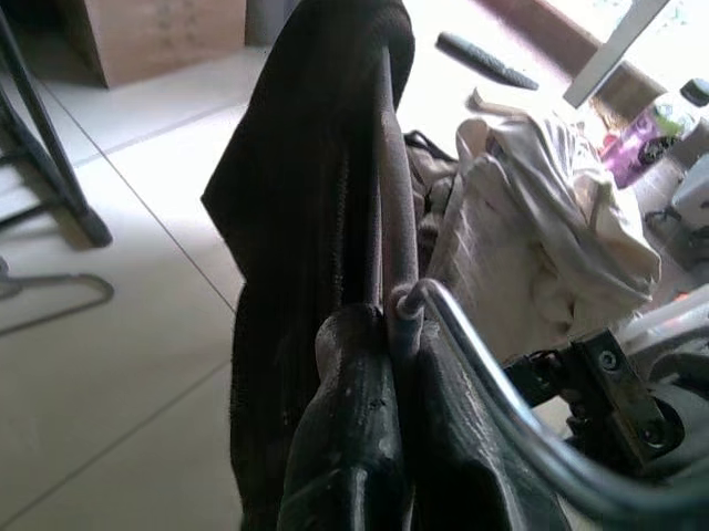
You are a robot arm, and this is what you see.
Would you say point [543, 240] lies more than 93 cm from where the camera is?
No.
